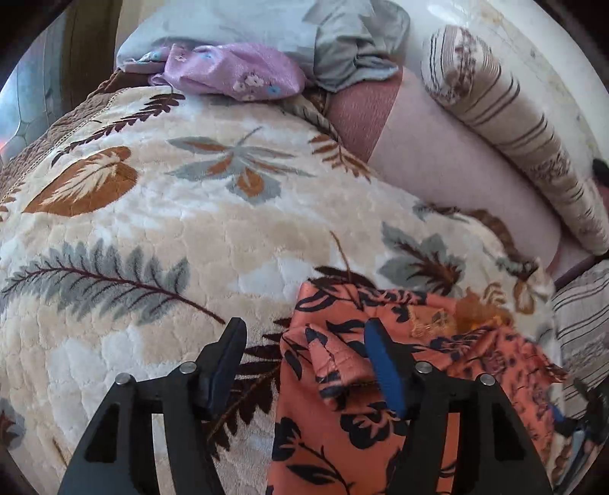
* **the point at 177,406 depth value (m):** 0.05
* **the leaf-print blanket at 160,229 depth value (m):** 0.16
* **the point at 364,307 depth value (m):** 0.17
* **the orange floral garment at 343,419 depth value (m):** 0.11
